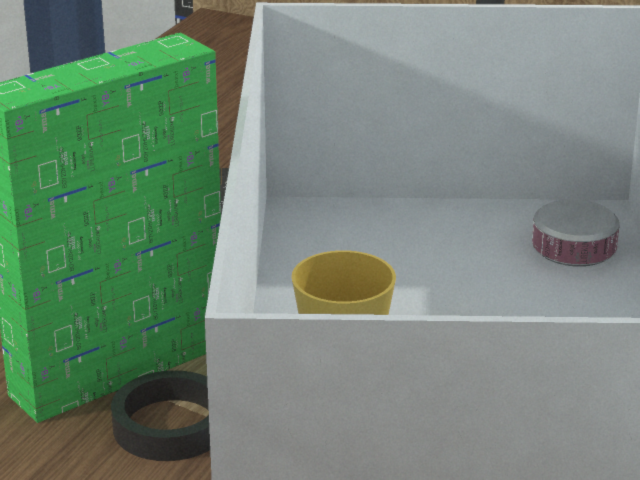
The Euclidean distance from the spot at pixel <447, 459> to the box near <106, 220> measures 0.36 meters.
From the viewpoint of this photo, the spot at pixel <575, 306> is 1.52 meters away.
Of the pair the box near <106, 220> and the can near <575, 232>, the one farther out is the can.
From the viewpoint of this photo, the spot at pixel <77, 295> is 1.34 meters away.
